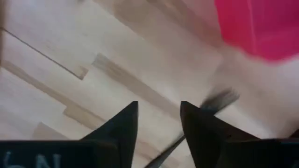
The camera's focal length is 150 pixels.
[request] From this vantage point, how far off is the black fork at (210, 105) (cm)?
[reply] approximately 19.8 centimeters
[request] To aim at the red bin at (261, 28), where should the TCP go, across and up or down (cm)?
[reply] 11.8 centimeters to the right; 5.4 centimeters up
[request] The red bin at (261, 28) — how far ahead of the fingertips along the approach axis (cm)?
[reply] approximately 8.6 centimeters
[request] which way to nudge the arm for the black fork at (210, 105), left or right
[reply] right
